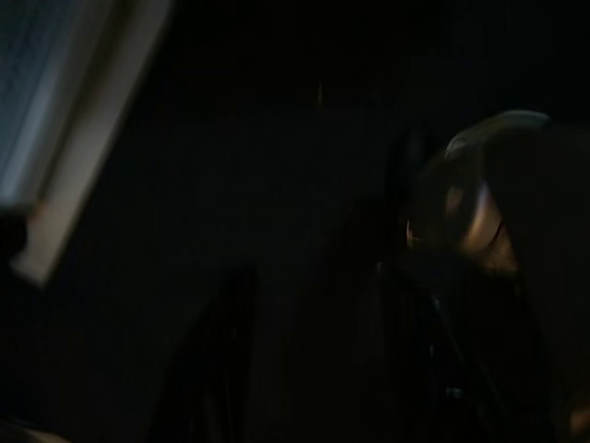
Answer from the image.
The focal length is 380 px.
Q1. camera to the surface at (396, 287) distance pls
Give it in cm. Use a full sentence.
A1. In this image, the depth of the surface at (396, 287) is roughly 9.2 centimetres.

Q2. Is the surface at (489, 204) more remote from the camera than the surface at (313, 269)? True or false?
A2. false

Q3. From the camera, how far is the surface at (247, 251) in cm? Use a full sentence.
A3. The camera sees the surface at (247, 251) at a depth of 57.3 centimetres.

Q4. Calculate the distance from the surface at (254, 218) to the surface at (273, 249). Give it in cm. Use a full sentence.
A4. Taking depth into account, the surface at (254, 218) and the surface at (273, 249) are 5.5 centimetres apart.

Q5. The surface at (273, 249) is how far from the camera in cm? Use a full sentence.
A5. The surface at (273, 249) lies at roughly 57.2 centimetres from the camera.

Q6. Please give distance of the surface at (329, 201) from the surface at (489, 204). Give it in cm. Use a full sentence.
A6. Between the surface at (329, 201) and the surface at (489, 204), the distance is 38.3 centimetres.

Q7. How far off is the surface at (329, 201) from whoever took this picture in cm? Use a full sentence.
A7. The picture puts the surface at (329, 201) at a depth of 56.6 centimetres.

